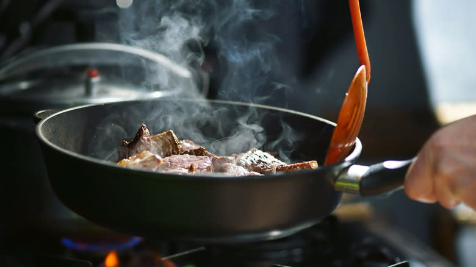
<question>which is deeper the browned steak seen at <185, 164> or the frying pan seen at <210, 193></question>
<answer>The browned steak</answer>
<question>How broad is the pan handle seen at <373, 177>? Roughly is fine.</question>
<answer>24 mm</answer>
<question>depth of the pan handle seen at <373, 177>
Roughly is fine.</question>
<answer>464 mm</answer>
<question>Tell me how far it is between the browned steak seen at <185, 164> and the frying pan seen at <210, 193>. Roughly is fine.</question>
<answer>153 mm</answer>
